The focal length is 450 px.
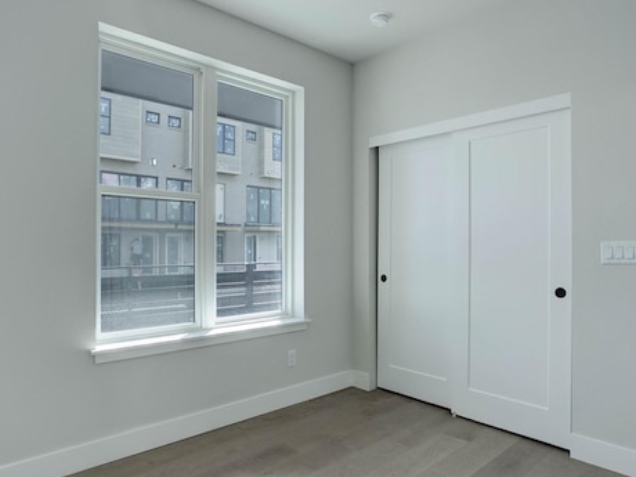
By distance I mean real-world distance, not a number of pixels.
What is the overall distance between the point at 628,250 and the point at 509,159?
921 mm

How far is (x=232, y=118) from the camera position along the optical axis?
11.1 ft

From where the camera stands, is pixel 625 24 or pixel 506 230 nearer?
pixel 625 24

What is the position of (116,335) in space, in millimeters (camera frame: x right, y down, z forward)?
(-1218, 588, 2681)

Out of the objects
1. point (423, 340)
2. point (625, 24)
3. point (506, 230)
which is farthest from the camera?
point (423, 340)

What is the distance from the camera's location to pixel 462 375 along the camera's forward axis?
3.23 meters

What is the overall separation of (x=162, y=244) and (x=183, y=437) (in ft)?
4.14

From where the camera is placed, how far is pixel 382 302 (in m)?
3.88

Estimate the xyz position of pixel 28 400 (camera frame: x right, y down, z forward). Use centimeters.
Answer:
(-149, 84, 227)

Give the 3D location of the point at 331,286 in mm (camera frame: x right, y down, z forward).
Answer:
(113, 420, 3828)

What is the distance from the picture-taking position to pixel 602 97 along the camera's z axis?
2.58 metres

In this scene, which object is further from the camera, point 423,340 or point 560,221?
point 423,340

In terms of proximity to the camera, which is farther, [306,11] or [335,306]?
[335,306]

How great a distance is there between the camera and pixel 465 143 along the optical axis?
128 inches

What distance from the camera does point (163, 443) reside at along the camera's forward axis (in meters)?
2.75

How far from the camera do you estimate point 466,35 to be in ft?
10.6

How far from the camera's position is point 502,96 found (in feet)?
9.91

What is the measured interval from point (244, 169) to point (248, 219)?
0.38 metres

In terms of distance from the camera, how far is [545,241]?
284 cm

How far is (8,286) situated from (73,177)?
26.0 inches

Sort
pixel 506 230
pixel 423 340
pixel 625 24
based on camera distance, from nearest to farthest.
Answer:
pixel 625 24
pixel 506 230
pixel 423 340

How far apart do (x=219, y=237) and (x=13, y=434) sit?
164 cm

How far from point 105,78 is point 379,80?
214 cm
